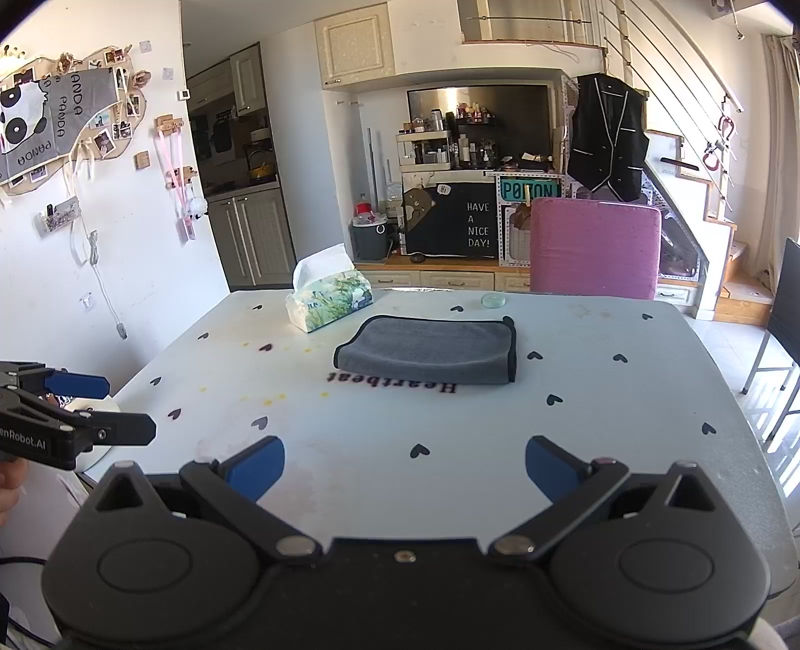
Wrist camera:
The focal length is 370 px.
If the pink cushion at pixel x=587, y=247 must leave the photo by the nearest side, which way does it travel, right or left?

right

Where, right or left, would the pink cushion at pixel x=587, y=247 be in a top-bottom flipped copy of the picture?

right

